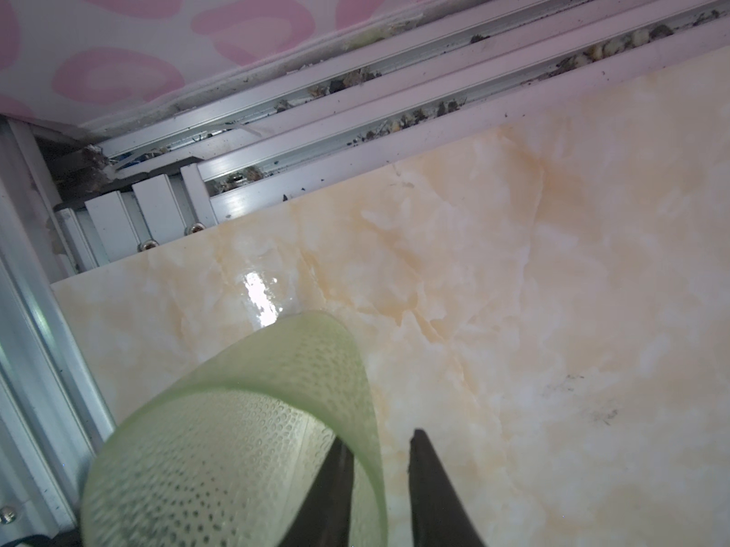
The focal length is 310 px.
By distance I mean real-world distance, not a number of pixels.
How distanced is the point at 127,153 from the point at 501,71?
24.0 cm

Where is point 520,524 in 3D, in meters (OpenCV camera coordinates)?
(0.099, 0.148, 0.187)

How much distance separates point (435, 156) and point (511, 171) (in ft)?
0.13

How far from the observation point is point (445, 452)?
18.2 centimetres

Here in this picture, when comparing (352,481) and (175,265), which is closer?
(352,481)

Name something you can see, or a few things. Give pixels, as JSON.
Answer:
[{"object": "beige cup", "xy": [237, 450]}]

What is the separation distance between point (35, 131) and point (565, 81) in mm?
309

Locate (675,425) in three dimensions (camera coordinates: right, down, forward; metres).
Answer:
(0.187, 0.085, 0.174)

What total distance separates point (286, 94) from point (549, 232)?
181 mm

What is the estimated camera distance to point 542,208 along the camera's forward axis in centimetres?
15.9

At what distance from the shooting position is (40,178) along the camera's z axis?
186mm

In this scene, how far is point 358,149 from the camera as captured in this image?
176mm

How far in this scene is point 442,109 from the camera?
17.7cm

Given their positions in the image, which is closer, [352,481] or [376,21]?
[352,481]

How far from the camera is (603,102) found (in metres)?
0.15

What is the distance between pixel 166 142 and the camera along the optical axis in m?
0.21

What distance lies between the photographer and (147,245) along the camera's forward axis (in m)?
0.19

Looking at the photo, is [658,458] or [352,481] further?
[658,458]
